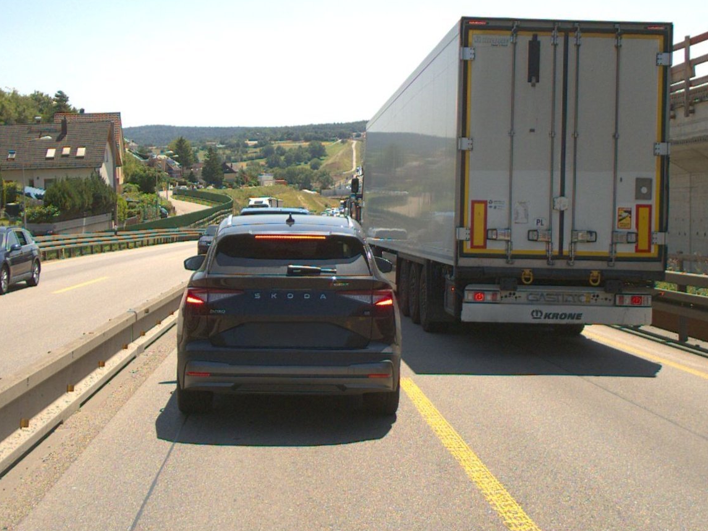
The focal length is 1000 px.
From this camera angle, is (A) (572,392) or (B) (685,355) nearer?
(A) (572,392)

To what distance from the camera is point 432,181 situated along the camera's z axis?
14.4 metres

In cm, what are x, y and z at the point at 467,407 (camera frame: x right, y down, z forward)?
(97, 116, 867)

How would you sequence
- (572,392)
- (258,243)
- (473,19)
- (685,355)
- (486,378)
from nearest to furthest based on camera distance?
(258,243) < (572,392) < (486,378) < (473,19) < (685,355)

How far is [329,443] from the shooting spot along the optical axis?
7221 mm

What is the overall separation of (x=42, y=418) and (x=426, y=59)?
9239 mm

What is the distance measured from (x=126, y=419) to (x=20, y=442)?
1.57m

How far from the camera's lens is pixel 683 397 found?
951 cm

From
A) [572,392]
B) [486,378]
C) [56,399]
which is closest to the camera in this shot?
[56,399]

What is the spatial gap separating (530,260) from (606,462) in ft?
17.4

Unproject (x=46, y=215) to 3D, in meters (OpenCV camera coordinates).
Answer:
(-23.02, -3.57, 73.61)

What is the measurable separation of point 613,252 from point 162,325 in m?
6.41

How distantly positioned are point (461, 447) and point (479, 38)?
597 cm

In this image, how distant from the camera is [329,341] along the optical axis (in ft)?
24.0

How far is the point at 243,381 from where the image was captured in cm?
717

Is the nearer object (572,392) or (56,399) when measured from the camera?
(56,399)

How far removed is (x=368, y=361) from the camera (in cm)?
724

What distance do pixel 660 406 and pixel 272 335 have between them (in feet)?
12.2

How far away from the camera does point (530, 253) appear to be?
38.9 feet

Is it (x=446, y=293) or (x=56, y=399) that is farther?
(x=446, y=293)

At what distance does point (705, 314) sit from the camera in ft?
43.8

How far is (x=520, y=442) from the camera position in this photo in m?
7.31

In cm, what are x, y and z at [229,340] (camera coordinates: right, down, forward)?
(-91, 51, 721)
